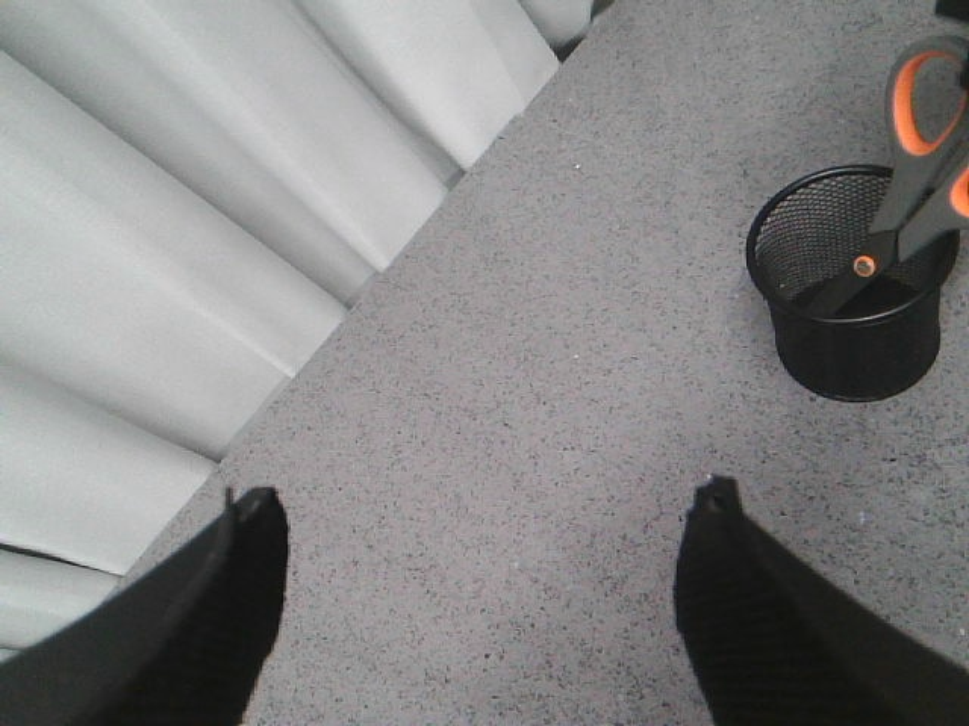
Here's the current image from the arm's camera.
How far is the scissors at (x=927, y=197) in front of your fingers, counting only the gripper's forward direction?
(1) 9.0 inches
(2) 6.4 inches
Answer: 1
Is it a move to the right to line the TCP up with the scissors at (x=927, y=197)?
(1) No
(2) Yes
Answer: 2
